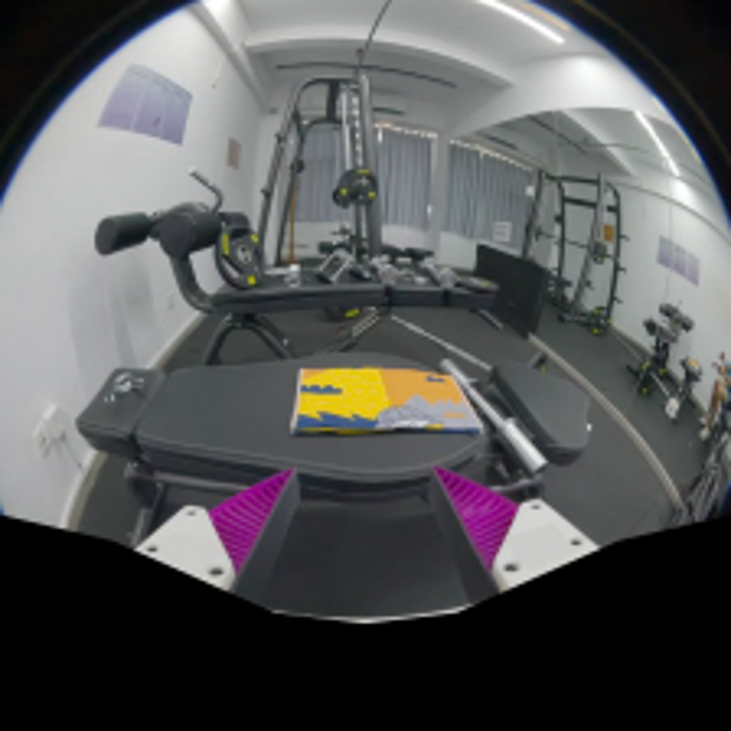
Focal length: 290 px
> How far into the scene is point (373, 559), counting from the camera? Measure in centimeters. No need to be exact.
75 centimeters
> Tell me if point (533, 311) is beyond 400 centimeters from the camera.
no
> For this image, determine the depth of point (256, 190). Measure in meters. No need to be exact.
3.28 meters
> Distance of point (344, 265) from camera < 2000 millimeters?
yes
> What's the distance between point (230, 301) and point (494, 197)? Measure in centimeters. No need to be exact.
559 centimeters
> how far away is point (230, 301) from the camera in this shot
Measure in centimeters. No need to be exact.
93 centimeters
